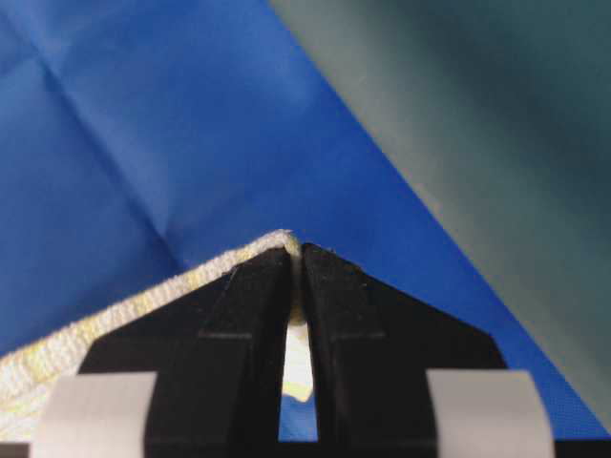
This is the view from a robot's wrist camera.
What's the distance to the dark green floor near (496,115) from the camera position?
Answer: 12.9in.
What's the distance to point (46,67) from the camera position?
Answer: 14.3in.
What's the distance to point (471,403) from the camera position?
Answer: 2.8in.
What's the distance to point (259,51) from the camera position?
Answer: 14.3in.
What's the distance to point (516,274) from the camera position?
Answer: 12.1in.
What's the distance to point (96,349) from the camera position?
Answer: 3.2in.
